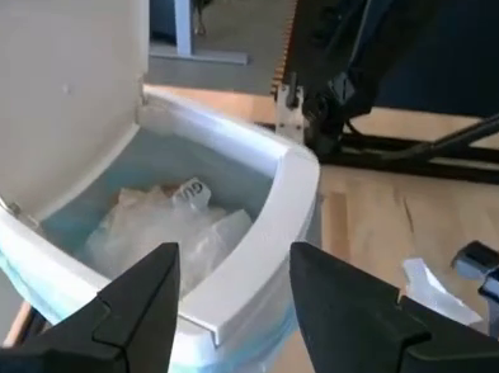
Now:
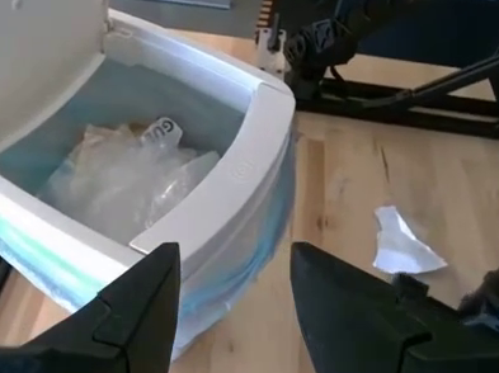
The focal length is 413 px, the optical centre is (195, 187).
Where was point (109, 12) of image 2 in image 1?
[144, 87]
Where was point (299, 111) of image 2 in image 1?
[321, 168]
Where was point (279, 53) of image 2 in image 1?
[298, 110]
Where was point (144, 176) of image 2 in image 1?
[176, 237]
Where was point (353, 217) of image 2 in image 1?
[380, 270]
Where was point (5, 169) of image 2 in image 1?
[50, 234]
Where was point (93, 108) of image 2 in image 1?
[128, 173]
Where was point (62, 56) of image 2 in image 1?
[103, 129]
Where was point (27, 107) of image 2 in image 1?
[70, 175]
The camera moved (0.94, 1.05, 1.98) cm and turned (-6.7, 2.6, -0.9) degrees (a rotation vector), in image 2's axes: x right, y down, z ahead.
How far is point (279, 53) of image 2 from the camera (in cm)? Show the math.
In image 1: (298, 110)
Lens distortion: small
Without the rotation = (298, 110) rotated by (6.7, -2.6, 0.9) degrees = (283, 61)
Shift in y = 61 - 53 = 8 px, too small to triangulate
Depth by eye ≈ 76.3 cm
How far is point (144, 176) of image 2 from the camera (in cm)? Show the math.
In image 1: (176, 237)
Lens distortion: small
Without the rotation = (176, 237) rotated by (6.7, -2.6, 0.9) degrees = (157, 188)
Shift in x = 157 - 144 = 13 px
Pixels from centre = 157 - 195 = -38 px
Depth = (focal length × move right - pixels from centre × move ahead) / shift = (413 × 0.94 - (-38) × 1.98) / 13 = (388.22 - (-75.24)) / 13 = 463.46 / 13 = 35.7 cm
